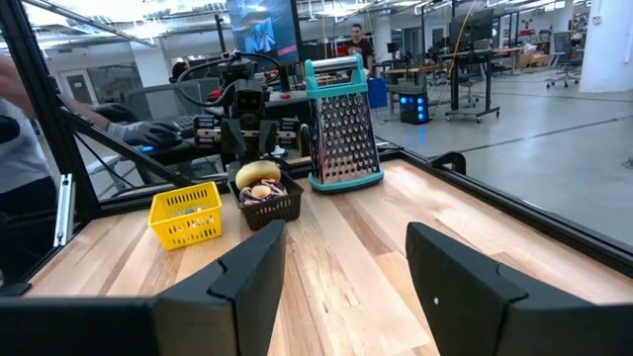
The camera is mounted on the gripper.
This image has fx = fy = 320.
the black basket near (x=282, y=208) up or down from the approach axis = Down.
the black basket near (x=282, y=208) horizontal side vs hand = Left.
